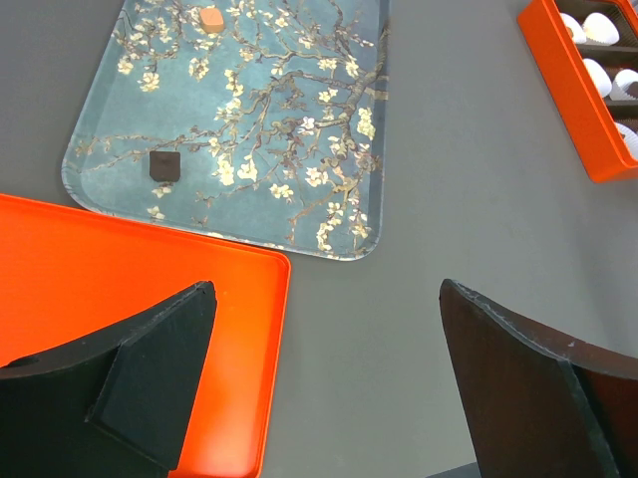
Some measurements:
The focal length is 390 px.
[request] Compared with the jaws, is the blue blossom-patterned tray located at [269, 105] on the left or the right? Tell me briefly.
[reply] I'm going with left.
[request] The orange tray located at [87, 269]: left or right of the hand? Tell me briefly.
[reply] Left, I think.
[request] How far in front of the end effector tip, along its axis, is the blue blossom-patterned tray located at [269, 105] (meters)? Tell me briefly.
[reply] 0.315 metres forward.
